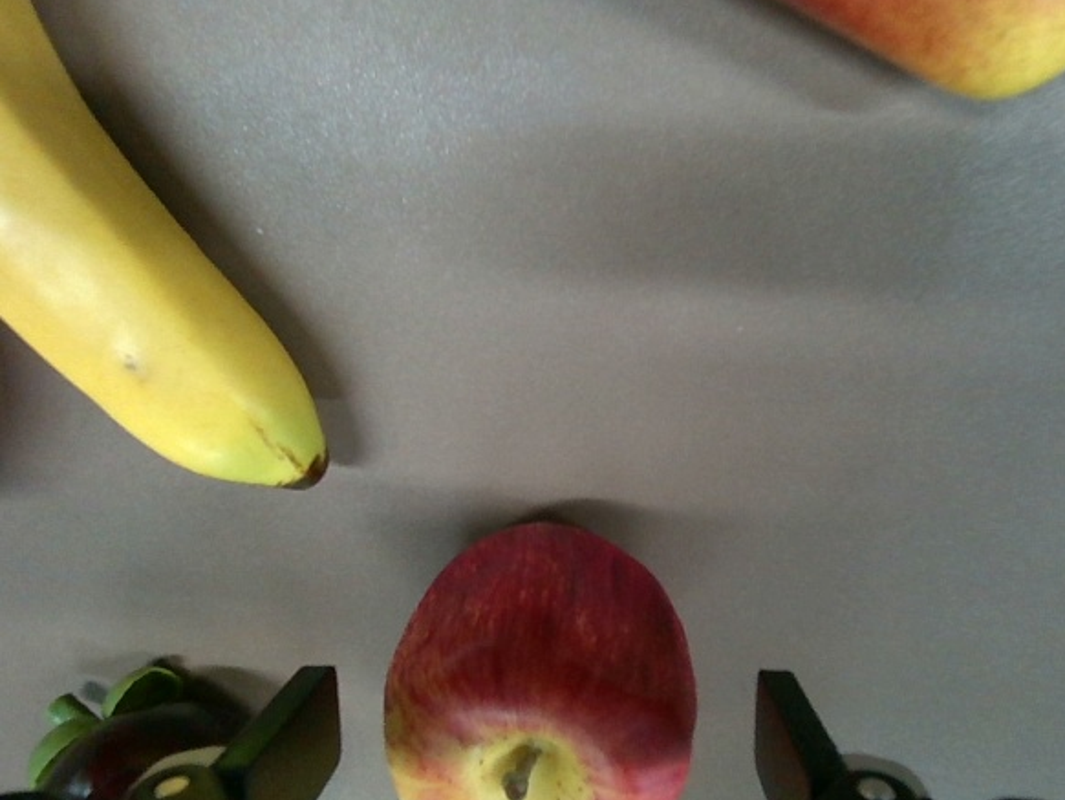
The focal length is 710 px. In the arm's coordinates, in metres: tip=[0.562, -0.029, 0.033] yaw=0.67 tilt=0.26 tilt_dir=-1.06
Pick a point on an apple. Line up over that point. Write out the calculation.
Apple: pixel (540, 696)
Where the gripper would land: (546, 708)
Error right in the picture ≈ 0.002 m
Error up in the picture ≈ 0.024 m
Picture right, in the arm's axes = (cos(yaw), sin(yaw)) = (cos(0.67), sin(0.67)) = (0.784, 0.621)
Picture up, in the arm's axes = (-sin(yaw), cos(yaw)) = (-0.621, 0.784)
Move = error right × picture right + error up × picture up = 0.002 × (0.784, 0.621) + 0.024 × (-0.621, 0.784) = (-0.013, 0.020) m
Target = tip + move = (0.562, -0.029) + (-0.013, 0.020) = (0.549, -0.009) m
Length of the move = √((-0.013)² + 0.020²) = 0.024 m
Lined up before the move (within 0.02 m)? 0.024 ≥ 0.02, so no
